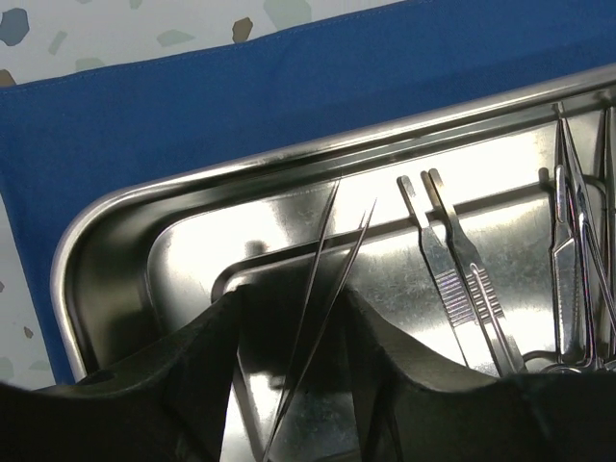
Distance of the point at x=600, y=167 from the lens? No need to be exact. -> 157 millimetres
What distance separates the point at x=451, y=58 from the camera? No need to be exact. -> 150 millimetres
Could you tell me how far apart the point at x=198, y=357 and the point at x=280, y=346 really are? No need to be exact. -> 70 millimetres
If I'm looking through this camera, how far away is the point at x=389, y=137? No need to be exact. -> 112 millimetres
